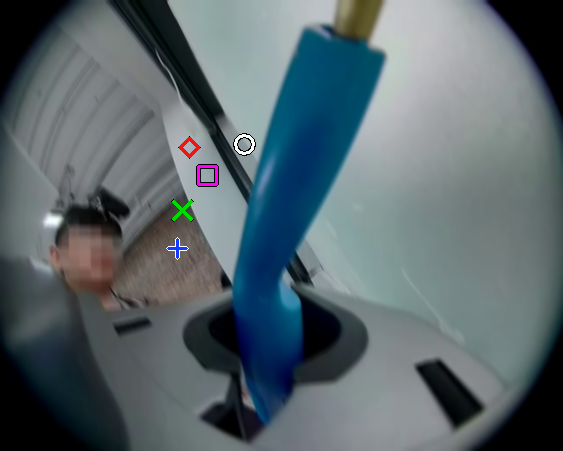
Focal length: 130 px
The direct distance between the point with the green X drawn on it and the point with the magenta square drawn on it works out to 61.6 in.
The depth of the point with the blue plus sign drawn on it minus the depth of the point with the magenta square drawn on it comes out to 43.6 in.
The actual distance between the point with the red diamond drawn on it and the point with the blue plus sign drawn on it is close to 67.2 in.
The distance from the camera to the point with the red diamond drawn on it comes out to 21.5 in.
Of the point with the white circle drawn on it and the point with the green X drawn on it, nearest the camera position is the point with the white circle drawn on it.
